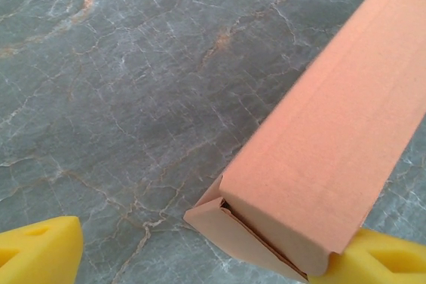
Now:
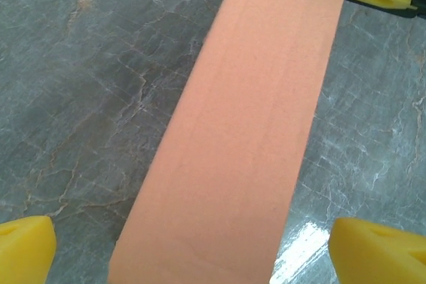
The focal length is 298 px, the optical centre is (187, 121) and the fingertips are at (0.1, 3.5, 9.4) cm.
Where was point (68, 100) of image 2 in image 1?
[188, 125]
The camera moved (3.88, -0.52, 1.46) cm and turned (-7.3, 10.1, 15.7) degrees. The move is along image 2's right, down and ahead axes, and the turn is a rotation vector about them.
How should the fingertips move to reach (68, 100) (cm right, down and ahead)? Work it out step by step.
In image 1: (188, 125)
Lens distortion: small
With the camera's turn undone = (188, 125) rotated by (7.3, -10.1, -15.7) degrees = (131, 94)
Shift in x = 131 - 68 = 63 px
Pixels from centre = 131 - 187 = -56 px
Depth = (focal length * move right - pixels from centre * move ahead) / shift = (298 * 3.88 - (-56) * 1.46) / 63 = (1156.24 - (-81.76)) / 63 = 1238 / 63 = 19.7 cm
Right of the camera = (x - centre x) * depth / focal length = (68 - 187) * 19.7 / 298 = -7.9 cm
Down from the camera = (y - centre y) * depth / focal length = (100 - 121) * 19.7 / 298 = -1.4 cm
From the fingertips = (right, down, depth) - fingertips = (-7.9, -1.4, 19.7) - (0.1, 3.5, 9.4) = (-8.0, -4.9, 10.3) cm
Is that point where the fingertips would close? no
